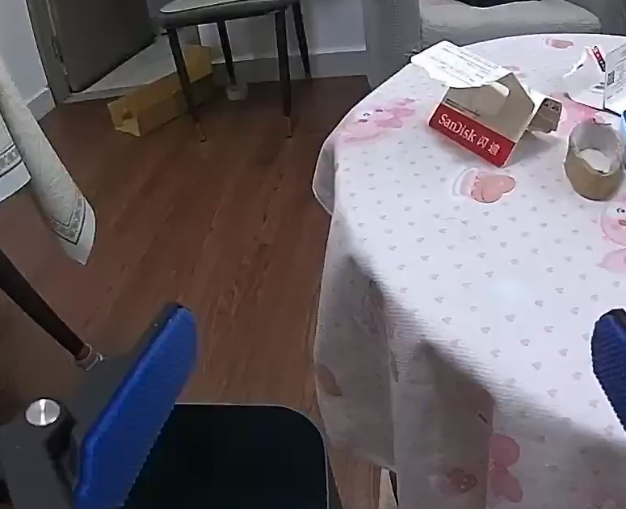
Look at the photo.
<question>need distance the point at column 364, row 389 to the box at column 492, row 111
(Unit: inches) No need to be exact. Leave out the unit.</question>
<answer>8</answer>
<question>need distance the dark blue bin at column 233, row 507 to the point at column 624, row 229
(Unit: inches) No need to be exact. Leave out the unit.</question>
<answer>24</answer>
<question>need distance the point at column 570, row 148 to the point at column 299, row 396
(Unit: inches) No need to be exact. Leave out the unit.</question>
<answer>25</answer>
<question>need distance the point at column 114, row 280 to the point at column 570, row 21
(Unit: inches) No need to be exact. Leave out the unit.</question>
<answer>49</answer>
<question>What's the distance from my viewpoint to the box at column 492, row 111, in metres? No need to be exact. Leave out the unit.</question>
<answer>0.28</answer>
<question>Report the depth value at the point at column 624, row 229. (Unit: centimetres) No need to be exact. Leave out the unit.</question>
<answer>21</answer>
